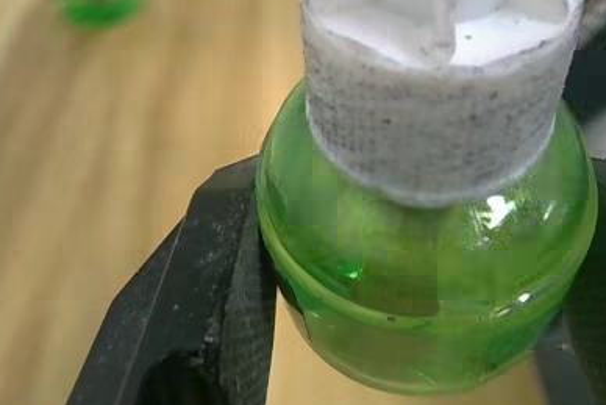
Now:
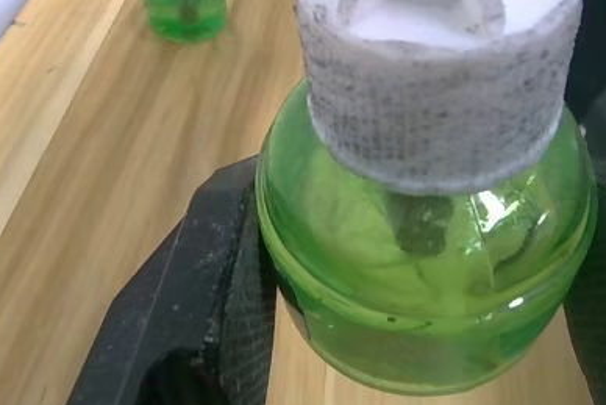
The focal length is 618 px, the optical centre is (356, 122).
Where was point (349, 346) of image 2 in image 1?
on the gripper
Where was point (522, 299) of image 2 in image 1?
on the gripper
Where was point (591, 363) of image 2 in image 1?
on the gripper
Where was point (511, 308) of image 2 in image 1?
on the gripper
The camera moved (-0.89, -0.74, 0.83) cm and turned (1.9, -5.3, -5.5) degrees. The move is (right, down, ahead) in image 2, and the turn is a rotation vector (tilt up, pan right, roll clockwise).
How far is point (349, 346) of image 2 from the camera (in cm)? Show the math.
In image 1: it moves with the camera, so can't triangulate
Depth ≈ 7.3 cm
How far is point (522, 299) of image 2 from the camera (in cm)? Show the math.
In image 1: it moves with the camera, so can't triangulate
Depth ≈ 6.9 cm
